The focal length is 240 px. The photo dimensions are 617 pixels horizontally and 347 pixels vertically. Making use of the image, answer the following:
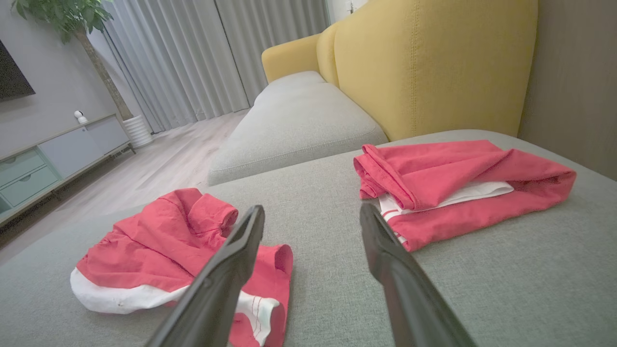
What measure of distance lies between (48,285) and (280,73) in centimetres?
284.3

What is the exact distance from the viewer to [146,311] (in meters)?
0.25

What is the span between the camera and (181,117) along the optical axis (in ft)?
12.39

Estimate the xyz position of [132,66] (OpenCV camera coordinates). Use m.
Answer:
(-2.542, -1.827, 3.347)

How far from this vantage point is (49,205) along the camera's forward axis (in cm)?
198.5

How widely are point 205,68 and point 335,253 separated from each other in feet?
13.16

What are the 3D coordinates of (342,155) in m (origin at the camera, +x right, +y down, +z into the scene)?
(0.068, -0.075, 0.485)

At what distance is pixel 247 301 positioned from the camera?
181 mm

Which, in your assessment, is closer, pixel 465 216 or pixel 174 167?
pixel 465 216

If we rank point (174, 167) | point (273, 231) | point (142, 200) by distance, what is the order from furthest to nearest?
point (174, 167) > point (142, 200) > point (273, 231)

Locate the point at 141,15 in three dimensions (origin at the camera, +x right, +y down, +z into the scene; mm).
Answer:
(-2236, -2376, 3056)

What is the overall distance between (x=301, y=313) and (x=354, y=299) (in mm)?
47

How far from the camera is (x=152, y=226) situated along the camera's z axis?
0.898ft

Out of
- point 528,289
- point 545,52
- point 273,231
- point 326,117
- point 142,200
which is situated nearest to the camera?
point 528,289

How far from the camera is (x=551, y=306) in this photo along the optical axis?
168mm

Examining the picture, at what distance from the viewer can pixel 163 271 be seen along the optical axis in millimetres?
250

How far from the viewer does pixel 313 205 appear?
1.085 ft

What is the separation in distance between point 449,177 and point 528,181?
91 mm

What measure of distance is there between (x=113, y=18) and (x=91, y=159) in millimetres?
2232

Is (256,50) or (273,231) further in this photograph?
(256,50)

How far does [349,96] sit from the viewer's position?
1215 millimetres

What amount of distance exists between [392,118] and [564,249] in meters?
0.53

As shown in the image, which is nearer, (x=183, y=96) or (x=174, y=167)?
(x=174, y=167)
